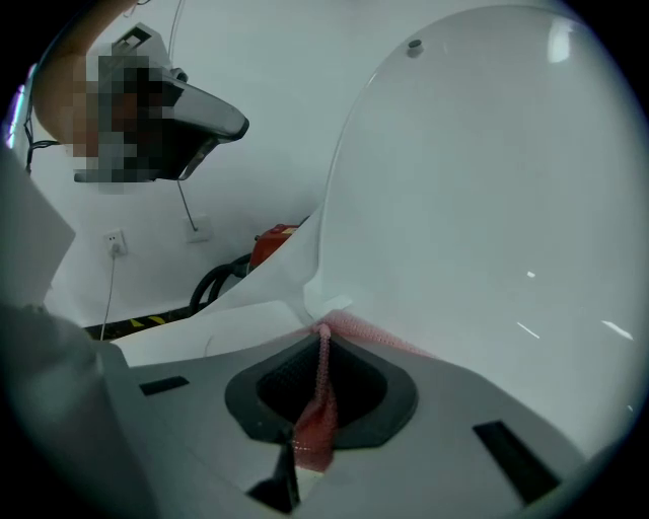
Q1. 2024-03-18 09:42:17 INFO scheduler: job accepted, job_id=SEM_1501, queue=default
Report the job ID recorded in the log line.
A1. The job ID is SEM_1501.

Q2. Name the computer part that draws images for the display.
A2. The graphics card (GPU)

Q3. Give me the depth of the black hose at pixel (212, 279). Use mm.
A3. 521 mm.

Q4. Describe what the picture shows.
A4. A wide-angle view shows a reddish strip of fabric across a dark opening in a pale surface, with a large glossy white curved panel on the right and a pixelated area beside a grey device at the upper left.

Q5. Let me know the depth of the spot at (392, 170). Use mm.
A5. 99 mm.

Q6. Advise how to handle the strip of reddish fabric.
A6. Grip it gently and lift it slowly so it doesn't snag.

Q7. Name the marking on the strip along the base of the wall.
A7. Yellow marks on black

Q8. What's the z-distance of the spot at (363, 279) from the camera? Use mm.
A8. 130 mm.

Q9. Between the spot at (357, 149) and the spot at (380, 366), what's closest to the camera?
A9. The spot at (380, 366).

